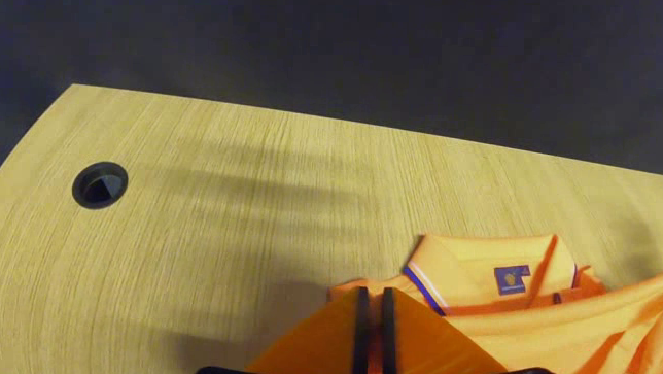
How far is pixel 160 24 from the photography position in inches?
10.14

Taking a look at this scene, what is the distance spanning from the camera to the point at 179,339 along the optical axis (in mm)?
190

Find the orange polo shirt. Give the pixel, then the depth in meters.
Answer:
[592, 336], 0.184 meters

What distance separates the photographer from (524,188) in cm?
34.7

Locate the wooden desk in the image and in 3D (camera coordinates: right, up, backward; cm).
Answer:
(180,238), at (-12.2, -4.9, -24.5)

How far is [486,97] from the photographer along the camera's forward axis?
0.306 meters

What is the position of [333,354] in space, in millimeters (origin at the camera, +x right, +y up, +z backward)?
(-1, -62, -94)

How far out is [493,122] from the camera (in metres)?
0.338

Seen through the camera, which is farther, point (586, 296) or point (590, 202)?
point (590, 202)

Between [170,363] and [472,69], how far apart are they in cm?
37.9

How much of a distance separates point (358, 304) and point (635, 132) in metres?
0.481

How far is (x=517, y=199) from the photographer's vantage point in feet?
1.093

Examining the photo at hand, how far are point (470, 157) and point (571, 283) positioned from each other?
208 mm

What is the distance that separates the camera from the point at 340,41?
10.62 inches

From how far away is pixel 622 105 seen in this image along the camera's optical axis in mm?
278

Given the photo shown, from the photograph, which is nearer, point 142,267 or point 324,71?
point 142,267

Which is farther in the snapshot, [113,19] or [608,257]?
[608,257]

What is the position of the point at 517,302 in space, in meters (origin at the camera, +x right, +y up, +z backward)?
(0.156, -0.120, -0.238)

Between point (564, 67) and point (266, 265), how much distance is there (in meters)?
0.350

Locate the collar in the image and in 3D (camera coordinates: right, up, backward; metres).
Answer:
(489, 274), at (0.134, -0.091, -0.256)
